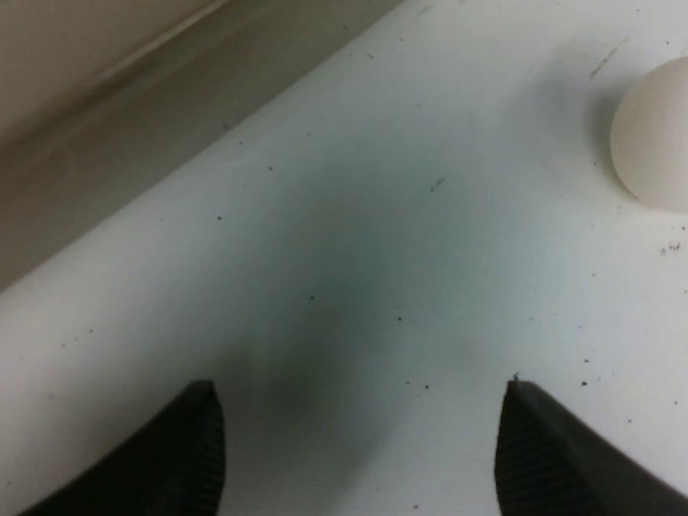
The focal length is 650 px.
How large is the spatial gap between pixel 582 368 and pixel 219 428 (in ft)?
0.345

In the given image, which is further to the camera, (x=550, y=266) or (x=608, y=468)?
(x=550, y=266)

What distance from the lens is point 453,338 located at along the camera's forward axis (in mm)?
169

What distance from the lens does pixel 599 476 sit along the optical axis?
8.3 centimetres

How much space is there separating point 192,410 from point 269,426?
0.051m

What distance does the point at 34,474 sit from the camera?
137 millimetres

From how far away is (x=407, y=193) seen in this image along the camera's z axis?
18.6cm

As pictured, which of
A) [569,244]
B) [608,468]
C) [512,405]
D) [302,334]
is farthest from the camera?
[569,244]

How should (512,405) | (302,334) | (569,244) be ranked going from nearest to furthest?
(512,405)
(302,334)
(569,244)

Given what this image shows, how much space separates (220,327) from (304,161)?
0.054 m

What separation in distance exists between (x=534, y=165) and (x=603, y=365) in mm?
64

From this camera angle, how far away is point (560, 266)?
0.611ft

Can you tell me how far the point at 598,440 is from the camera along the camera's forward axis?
0.093 m

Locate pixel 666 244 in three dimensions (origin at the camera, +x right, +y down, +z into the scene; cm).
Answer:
(9.8, -0.4, 19.8)

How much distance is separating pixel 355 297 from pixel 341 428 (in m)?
0.034

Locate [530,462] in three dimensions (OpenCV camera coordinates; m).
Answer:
(0.029, 0.032, 0.101)

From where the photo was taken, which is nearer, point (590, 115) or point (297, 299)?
point (297, 299)

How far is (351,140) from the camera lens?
0.620 feet

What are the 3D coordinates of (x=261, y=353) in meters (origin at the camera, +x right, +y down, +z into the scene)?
(-0.020, 0.023, 0.156)

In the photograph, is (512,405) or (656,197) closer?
(512,405)

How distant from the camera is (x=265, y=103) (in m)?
0.185

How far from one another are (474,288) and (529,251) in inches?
0.89

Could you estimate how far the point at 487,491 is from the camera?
0.154 meters
